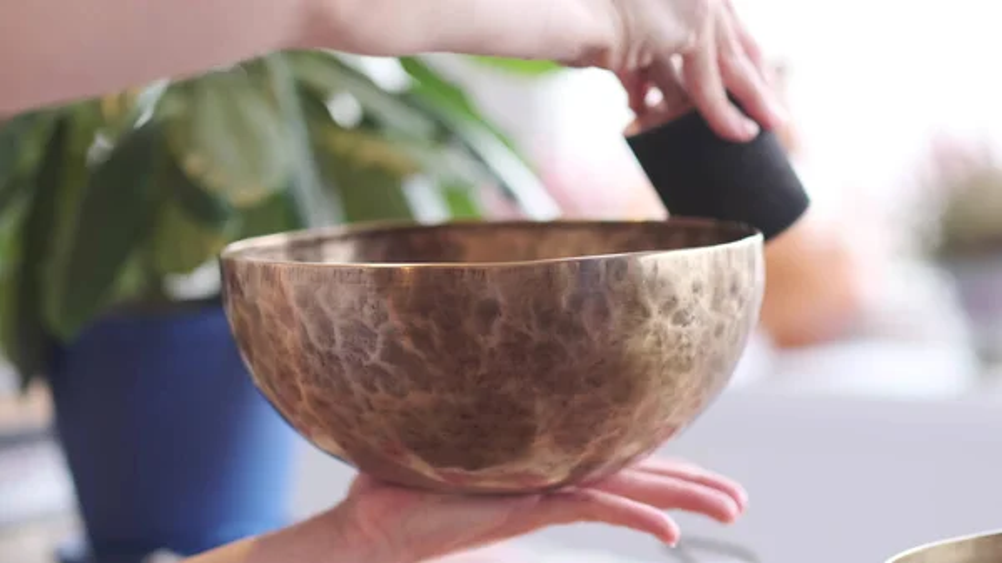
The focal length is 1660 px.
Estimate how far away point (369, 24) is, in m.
0.665
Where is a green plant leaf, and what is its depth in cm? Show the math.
Location: (106, 229)
Endpoints: (62, 338), (149, 126)
Size in the image = √((149 − 62)² + (338 − 126)²) = 229 px
True size ≈ 13.0 cm
Distance from the camera = focal length × true size ÷ size in the image = 1660 × 13.0 ÷ 229 = 94.2 cm
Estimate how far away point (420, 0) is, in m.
0.668
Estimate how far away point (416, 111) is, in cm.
105.1
